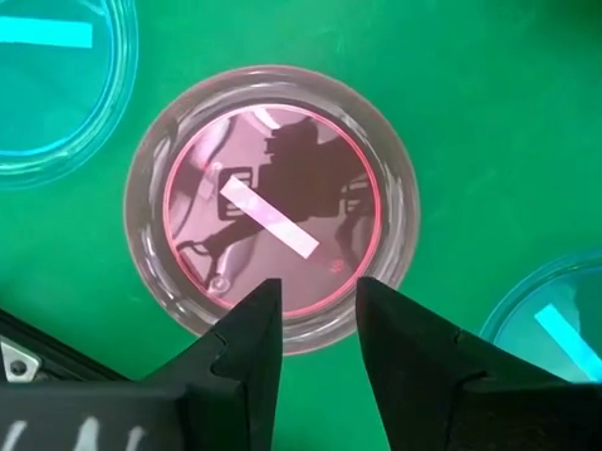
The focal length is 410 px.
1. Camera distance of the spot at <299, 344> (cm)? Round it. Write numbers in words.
Twenty-five centimetres.
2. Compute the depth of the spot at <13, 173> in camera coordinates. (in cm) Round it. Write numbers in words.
Twenty-three centimetres.
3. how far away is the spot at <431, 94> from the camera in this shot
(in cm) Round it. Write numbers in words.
Twenty-two centimetres.
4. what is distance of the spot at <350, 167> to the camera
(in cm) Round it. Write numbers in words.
Twenty-three centimetres.
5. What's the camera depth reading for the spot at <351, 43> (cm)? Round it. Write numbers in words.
Twenty-two centimetres.
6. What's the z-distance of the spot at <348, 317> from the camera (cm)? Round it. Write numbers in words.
Twenty-five centimetres.
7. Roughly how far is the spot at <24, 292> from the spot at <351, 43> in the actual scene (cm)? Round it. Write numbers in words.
Twenty-four centimetres.
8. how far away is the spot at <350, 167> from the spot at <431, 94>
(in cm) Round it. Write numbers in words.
Six centimetres.
